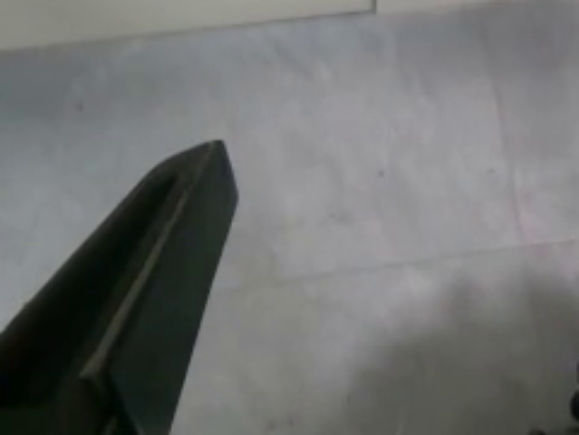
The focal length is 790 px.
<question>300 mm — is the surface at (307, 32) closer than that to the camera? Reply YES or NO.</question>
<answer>NO</answer>
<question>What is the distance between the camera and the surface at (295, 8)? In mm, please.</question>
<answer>The depth is 697 mm.</answer>
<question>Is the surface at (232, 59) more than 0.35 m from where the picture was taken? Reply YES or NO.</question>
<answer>YES</answer>
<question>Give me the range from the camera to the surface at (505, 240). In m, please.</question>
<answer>0.771 m or so.</answer>
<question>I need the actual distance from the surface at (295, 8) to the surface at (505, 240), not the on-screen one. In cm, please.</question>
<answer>Somewhere around 30.4 cm.</answer>
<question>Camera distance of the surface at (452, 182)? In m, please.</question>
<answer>The surface at (452, 182) sits about 0.788 m away.</answer>
